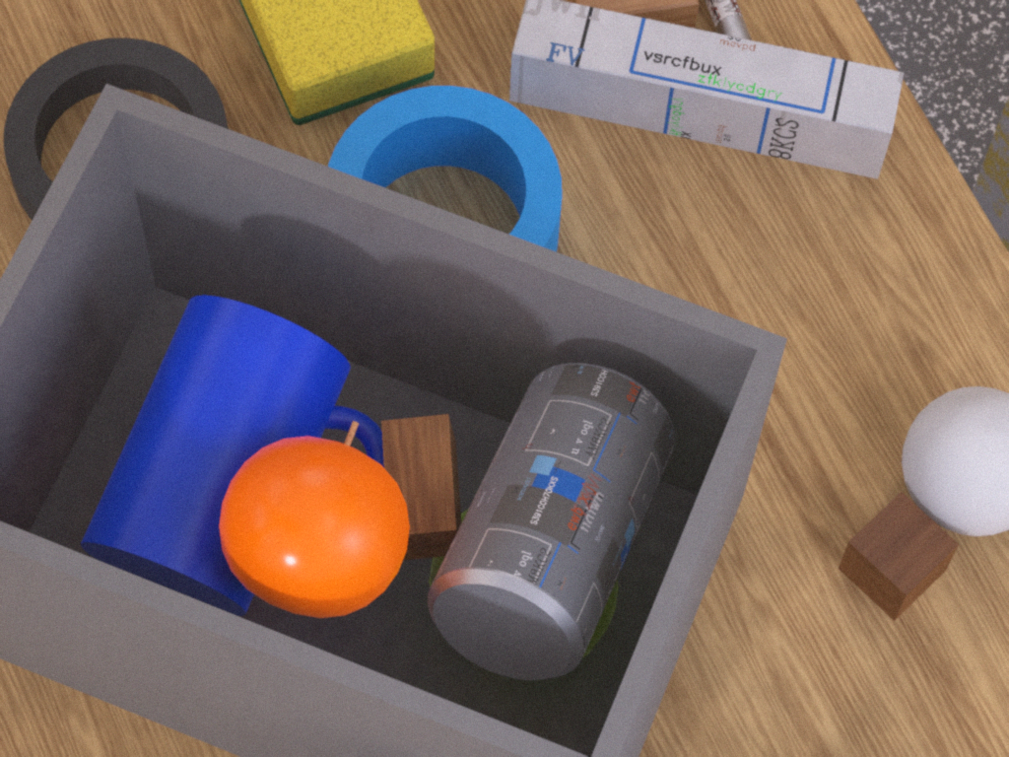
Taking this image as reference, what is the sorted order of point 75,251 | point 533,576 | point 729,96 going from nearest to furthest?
point 533,576, point 75,251, point 729,96

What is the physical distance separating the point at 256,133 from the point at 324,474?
0.316m

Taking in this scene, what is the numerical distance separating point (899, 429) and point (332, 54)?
319 millimetres

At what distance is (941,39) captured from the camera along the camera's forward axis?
92.17 inches

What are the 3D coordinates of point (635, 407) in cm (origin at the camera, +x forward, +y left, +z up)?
(111.1, -5.3, -1.2)

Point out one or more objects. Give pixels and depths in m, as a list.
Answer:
- block [425,480]: 1.103 m
- can [552,522]: 1.066 m

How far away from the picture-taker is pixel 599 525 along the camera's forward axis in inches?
42.38

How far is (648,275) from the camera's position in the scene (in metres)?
1.285

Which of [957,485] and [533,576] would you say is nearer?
[533,576]

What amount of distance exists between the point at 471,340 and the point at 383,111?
0.456ft

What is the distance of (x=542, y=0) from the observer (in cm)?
129.2

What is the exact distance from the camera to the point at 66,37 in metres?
1.331

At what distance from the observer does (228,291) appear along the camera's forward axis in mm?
1244

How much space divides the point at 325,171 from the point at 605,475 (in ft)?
0.556

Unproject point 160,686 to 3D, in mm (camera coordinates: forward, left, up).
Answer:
(1133, 144, -128)

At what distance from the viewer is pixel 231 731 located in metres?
1.153

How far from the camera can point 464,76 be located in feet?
4.353

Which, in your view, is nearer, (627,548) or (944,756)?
(627,548)
